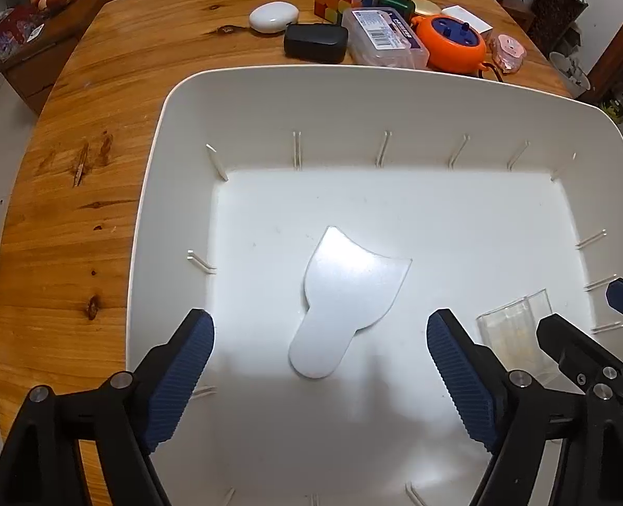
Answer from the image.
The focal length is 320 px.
[request] Which has the lower depth value, the spot at column 388, row 462 or the spot at column 314, row 31?
[reply] The spot at column 388, row 462.
[request] How far into the scene is the spot at column 88, row 157, counting from the camera?
[reply] ~0.223 m.
[request] How much farther away does the spot at column 398, row 354 sit than the spot at column 186, row 295?
[reply] ~0.024 m.
[request] Which one is less deep in the scene, the spot at column 534, row 24 or the spot at column 294, row 355?
[reply] The spot at column 294, row 355.
